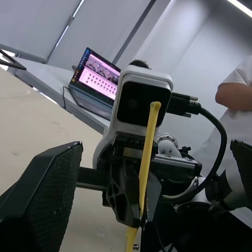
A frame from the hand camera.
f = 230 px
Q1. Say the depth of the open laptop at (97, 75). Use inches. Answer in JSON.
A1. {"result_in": 59.3}

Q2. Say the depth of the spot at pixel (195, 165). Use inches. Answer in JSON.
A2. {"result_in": 8.1}

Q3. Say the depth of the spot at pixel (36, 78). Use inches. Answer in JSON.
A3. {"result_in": 44.3}

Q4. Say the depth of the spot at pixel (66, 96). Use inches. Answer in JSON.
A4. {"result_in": 44.8}

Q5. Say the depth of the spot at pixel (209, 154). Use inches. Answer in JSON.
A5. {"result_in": 33.1}

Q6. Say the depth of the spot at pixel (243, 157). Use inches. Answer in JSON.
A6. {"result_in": 3.6}

